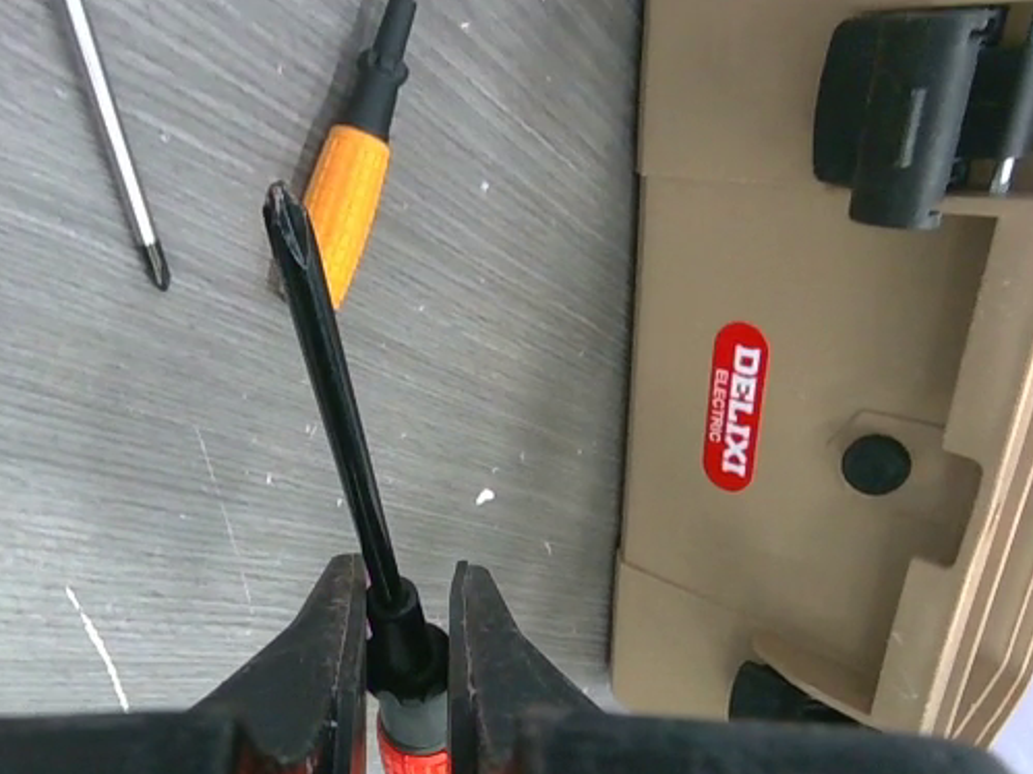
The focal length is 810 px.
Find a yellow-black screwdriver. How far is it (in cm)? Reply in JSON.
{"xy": [342, 197], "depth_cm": 24.0}
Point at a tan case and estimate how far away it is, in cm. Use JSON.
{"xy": [913, 607], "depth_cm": 29.5}
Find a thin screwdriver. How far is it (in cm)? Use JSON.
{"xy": [79, 27], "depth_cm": 19.0}
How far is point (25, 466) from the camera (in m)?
0.221
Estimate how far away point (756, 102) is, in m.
0.296
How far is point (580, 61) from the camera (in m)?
0.316
